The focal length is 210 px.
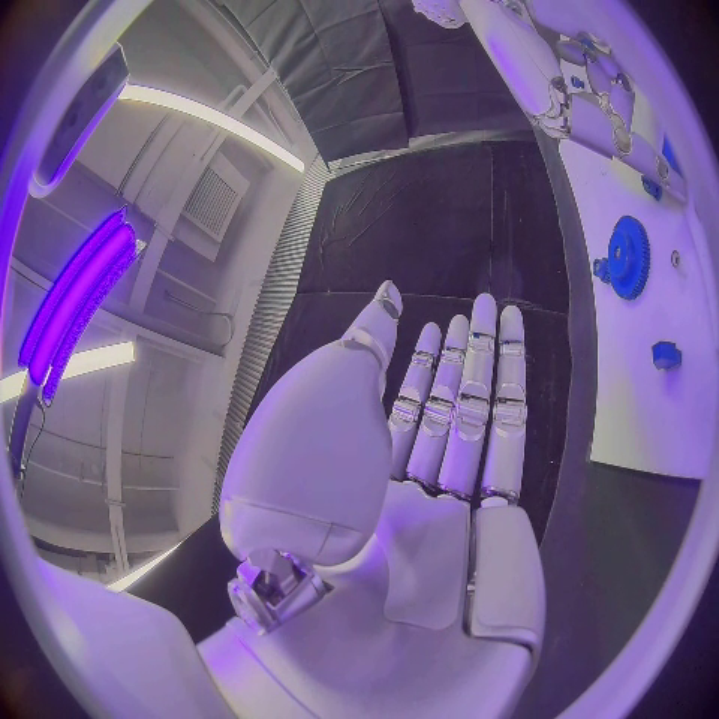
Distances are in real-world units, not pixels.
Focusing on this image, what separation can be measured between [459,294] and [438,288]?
3.40 inches

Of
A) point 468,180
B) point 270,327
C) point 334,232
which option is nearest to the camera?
point 468,180

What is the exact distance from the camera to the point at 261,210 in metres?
1.791

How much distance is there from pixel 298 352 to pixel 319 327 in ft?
0.544

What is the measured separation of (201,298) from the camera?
1693 millimetres

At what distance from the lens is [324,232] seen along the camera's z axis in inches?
44.70

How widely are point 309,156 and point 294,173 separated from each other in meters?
0.241

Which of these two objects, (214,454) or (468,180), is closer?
(468,180)

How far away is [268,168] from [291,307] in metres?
2.101

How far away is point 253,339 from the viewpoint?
1394 millimetres

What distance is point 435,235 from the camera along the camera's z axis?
2.583ft

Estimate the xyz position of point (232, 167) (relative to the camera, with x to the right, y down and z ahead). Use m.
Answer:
(-1.488, -1.802, 1.633)

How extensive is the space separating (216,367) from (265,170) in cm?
208.8

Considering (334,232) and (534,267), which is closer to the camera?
(534,267)

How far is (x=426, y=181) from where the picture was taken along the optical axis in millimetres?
862

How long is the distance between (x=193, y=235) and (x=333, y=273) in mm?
1805

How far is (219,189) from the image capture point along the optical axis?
62.88 inches

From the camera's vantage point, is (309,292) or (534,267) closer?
(534,267)

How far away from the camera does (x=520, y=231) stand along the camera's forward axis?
599mm

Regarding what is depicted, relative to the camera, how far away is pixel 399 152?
3.278ft

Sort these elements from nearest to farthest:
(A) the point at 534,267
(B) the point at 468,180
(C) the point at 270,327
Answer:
(A) the point at 534,267 < (B) the point at 468,180 < (C) the point at 270,327

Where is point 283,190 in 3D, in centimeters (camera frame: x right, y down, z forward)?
(-78.8, -138.0, 166.9)

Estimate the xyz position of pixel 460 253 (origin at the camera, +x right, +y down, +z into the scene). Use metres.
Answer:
(0.397, -0.353, 0.720)
